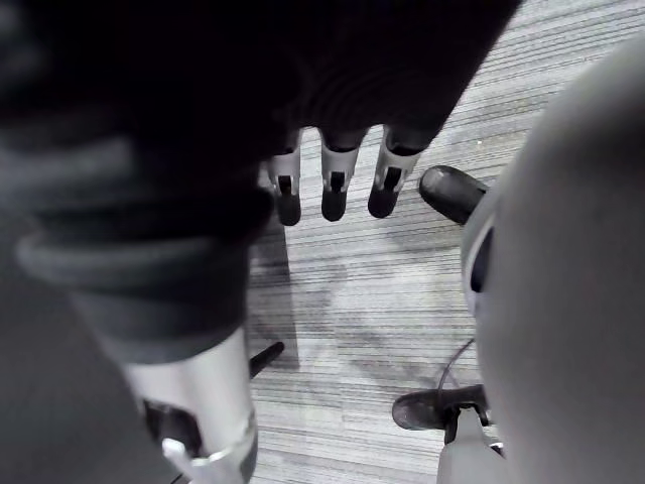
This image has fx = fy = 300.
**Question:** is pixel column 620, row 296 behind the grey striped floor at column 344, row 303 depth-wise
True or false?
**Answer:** false

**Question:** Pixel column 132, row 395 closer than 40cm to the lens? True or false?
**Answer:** true

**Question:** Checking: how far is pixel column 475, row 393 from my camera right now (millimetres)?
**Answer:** The estimated depth of pixel column 475, row 393 from the camera is 526mm.

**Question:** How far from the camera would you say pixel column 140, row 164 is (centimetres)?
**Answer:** Looking through the camera, pixel column 140, row 164 is about 4.5cm away.

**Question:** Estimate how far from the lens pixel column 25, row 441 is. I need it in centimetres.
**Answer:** The distance from the camera to pixel column 25, row 441 is 21.5cm.

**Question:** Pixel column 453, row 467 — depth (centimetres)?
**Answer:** The distance between the lens and pixel column 453, row 467 is 37.7cm.

